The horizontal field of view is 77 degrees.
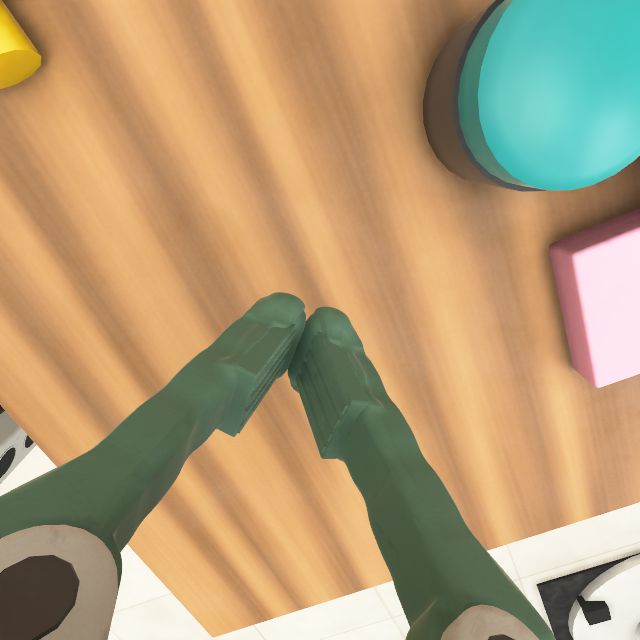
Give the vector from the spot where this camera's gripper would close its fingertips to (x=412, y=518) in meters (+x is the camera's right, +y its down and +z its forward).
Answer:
(0.026, 0.034, -0.056)

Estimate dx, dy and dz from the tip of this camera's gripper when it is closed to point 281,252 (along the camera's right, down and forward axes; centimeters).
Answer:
(-1.2, -3.9, 6.7)

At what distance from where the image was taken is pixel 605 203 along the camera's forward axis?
0.648ft

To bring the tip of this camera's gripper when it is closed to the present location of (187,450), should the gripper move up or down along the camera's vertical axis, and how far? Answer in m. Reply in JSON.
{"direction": "down", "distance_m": 0.022}

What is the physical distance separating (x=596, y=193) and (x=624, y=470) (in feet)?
0.614

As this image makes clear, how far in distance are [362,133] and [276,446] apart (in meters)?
0.182

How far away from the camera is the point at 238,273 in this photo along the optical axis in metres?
0.206

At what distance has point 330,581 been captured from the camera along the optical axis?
299mm

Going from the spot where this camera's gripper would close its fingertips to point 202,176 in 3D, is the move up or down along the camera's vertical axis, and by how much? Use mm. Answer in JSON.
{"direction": "up", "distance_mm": 72}

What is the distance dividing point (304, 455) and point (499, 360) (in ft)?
0.427

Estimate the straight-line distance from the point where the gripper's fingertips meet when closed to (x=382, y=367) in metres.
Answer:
0.106

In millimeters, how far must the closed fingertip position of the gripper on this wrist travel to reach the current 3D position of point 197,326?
100

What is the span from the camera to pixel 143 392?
0.231 m

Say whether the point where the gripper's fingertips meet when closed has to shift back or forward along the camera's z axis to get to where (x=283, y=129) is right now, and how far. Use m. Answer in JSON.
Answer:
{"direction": "forward", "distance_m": 0.045}

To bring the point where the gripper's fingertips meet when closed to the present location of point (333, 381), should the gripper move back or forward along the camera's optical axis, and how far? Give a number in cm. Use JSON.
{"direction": "back", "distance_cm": 3.0}

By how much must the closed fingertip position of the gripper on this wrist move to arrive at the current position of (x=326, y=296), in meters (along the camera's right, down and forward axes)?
(0.011, -0.017, 0.077)

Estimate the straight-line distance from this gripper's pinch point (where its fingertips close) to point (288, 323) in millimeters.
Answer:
20

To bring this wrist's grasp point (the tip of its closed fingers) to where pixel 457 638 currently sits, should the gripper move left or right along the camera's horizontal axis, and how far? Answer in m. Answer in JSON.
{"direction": "right", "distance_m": 0.028}

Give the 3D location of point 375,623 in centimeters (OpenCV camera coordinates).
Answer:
(21.6, 118.1, 156.7)

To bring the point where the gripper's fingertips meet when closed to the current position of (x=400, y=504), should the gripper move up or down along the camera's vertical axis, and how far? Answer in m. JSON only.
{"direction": "down", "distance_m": 0.033}
